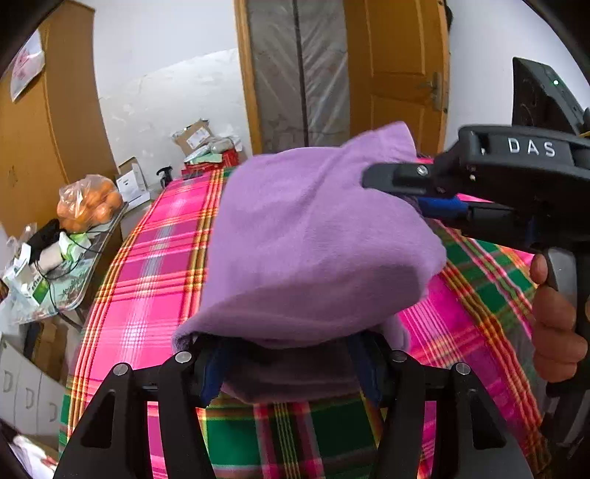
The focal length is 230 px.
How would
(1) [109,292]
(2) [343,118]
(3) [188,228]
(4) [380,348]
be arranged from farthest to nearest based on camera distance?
(2) [343,118]
(3) [188,228]
(1) [109,292]
(4) [380,348]

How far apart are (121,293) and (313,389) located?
245 millimetres

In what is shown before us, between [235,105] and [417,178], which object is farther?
[235,105]

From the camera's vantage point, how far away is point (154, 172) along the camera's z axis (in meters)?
1.222

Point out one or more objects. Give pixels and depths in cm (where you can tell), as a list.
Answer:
- purple fleece garment (306, 240)
- cluttered side table (100, 240): 55.8 cm
- clear plastic bag (89, 203)

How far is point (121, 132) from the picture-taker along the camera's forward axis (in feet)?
3.204

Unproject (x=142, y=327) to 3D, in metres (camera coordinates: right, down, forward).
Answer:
(-0.152, 0.075, 0.183)

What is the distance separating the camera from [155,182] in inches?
49.36

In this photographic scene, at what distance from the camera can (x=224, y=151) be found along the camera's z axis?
1100 mm

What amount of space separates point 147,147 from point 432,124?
5.223 feet

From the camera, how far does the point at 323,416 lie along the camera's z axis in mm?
125

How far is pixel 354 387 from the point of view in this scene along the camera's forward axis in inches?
5.08

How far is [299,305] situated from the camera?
89mm

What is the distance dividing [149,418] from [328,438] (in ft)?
0.447

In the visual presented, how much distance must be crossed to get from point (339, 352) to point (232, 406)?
0.283 feet

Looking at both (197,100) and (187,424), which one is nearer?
(187,424)

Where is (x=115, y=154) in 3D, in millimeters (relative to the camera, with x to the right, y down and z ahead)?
(-1165, -646, 1044)

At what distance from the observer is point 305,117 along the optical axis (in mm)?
1537
